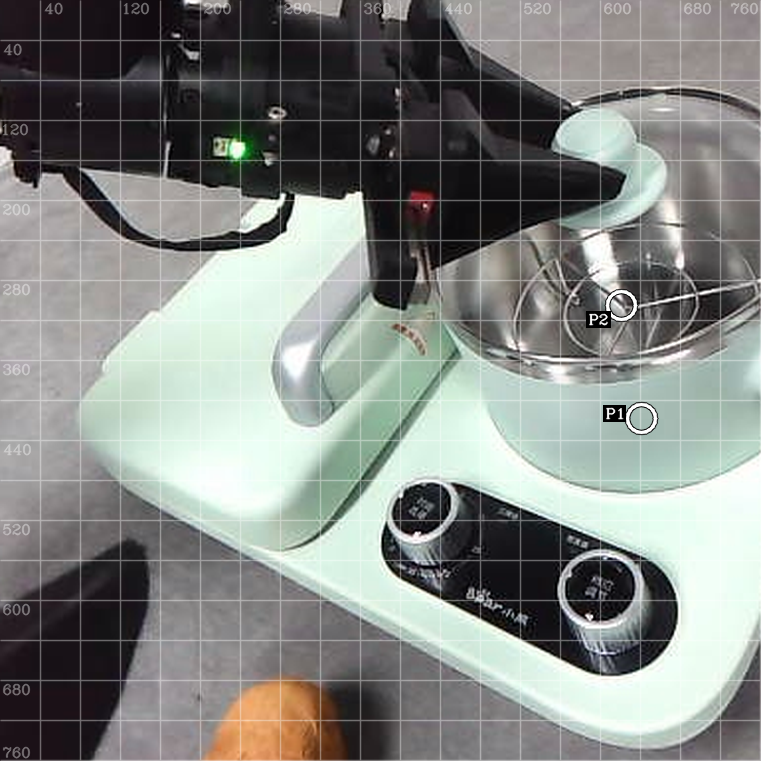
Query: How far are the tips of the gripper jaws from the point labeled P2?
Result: 11 inches.
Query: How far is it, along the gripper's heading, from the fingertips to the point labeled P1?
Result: 8 inches.
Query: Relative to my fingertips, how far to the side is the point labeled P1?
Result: Right 3 inches.
